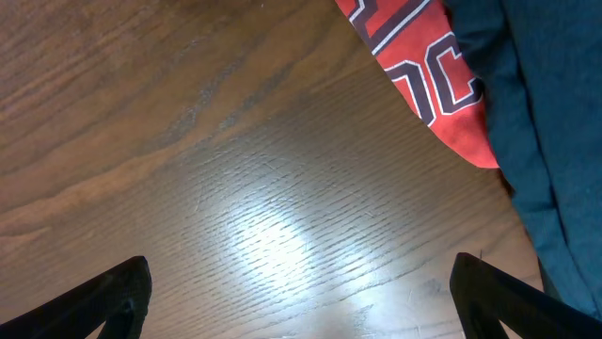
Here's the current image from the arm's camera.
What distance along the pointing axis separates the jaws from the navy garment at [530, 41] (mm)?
About 98 millimeters.

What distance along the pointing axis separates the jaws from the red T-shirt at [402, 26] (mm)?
About 125 millimeters.

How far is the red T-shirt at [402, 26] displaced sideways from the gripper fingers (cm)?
Right: 6.0 centimeters.

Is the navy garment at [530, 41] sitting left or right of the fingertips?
Right.

